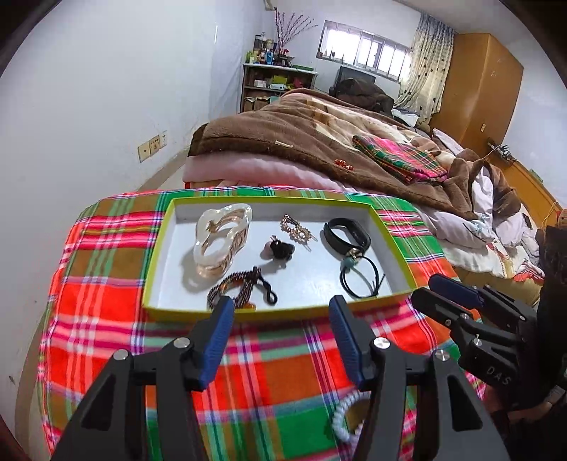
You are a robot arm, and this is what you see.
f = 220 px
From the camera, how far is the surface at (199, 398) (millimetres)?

137 mm.

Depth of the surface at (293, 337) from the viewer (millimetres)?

190 mm.

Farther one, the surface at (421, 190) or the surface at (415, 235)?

The surface at (421, 190).

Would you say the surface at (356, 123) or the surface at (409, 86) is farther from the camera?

The surface at (409, 86).

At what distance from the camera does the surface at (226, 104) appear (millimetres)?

1647 mm.

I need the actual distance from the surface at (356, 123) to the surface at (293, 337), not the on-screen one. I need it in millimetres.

1057 mm.

